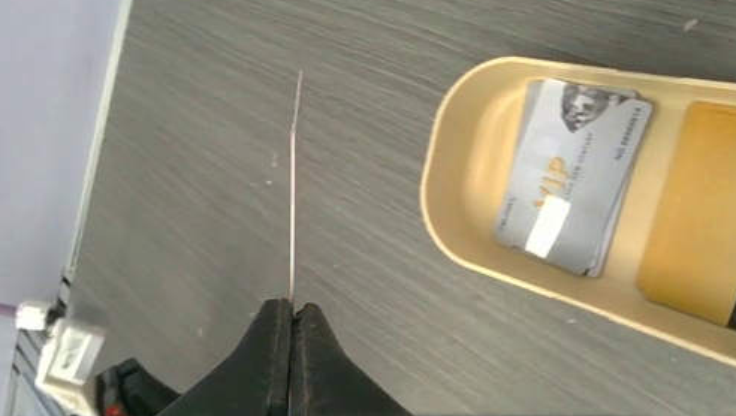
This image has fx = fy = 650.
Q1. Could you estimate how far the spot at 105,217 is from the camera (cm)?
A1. 62.1 cm

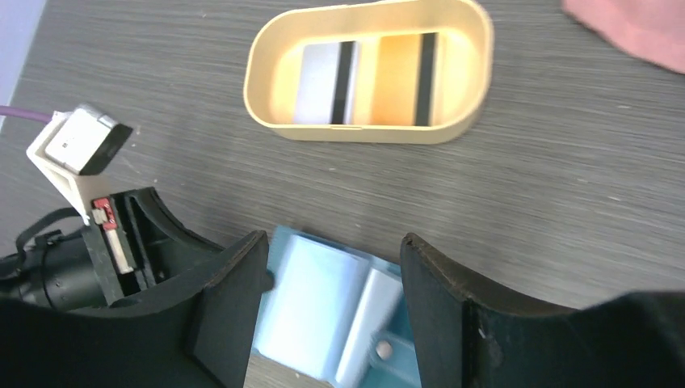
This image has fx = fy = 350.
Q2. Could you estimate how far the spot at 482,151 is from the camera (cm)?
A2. 26.3 cm

